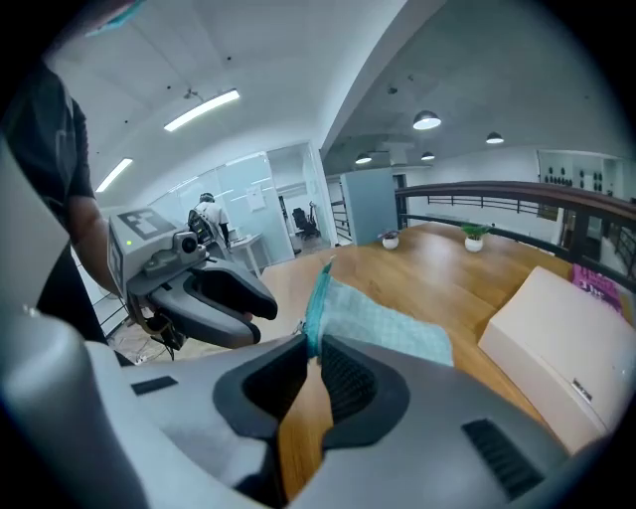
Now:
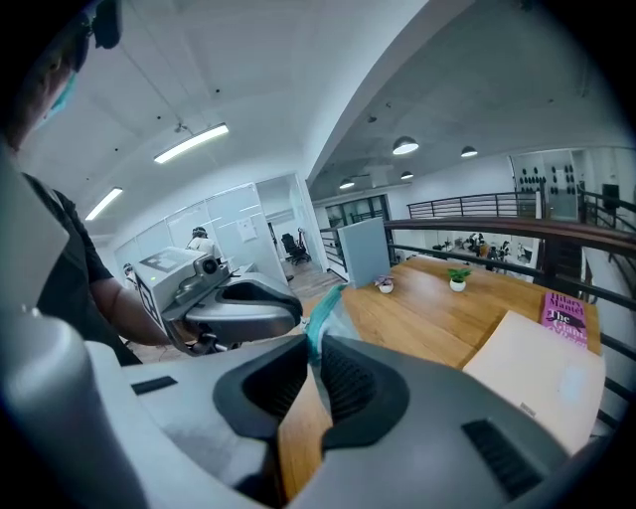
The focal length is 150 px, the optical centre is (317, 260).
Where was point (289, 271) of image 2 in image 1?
[297, 245]
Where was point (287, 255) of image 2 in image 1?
[297, 230]
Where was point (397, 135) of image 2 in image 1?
[418, 110]
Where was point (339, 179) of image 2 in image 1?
[355, 153]
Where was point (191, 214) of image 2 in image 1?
[201, 184]
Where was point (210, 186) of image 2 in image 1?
[220, 155]
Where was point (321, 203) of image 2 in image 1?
[335, 178]
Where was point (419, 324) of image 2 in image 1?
[428, 278]
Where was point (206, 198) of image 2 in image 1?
[216, 167]
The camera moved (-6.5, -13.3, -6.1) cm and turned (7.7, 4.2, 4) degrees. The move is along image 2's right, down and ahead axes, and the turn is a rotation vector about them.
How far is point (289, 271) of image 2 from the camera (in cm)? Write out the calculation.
Same point in image 1: (297, 245)
Lens distortion: small
Without the rotation = (297, 245) rotated by (-7.7, -4.2, -4) degrees = (285, 267)
Parallax in x = 285 - 289 = -4 px, too small to triangulate
Depth by eye ≈ 449.6 cm
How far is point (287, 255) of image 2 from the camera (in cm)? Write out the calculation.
Same point in image 1: (297, 230)
Lens distortion: small
Without the rotation = (297, 230) rotated by (-7.7, -4.2, -4) degrees = (285, 252)
Parallax in y = 252 - 255 = -3 px, too small to triangulate
Depth by eye ≈ 608.5 cm
